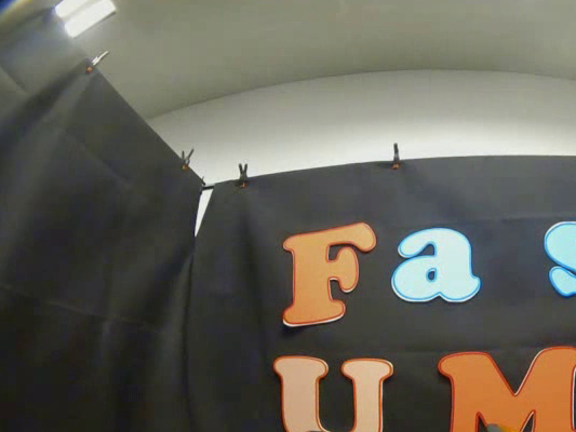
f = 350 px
sensor-to-spot at [500, 266] distance - 25.9 inches.
3D distance between the spot at [432, 68] and the spot at [482, 422] - 96.6 inches.
sensor-to-spot at [432, 68] distance - 84.4 inches.
farthest of the spot at [557, 89] and the spot at [482, 422] - The spot at [557, 89].
the spot at [263, 416] or the spot at [372, 75] farther away - The spot at [372, 75].
dist the spot at [500, 266] to the spot at [263, 416] - 28.3 inches.
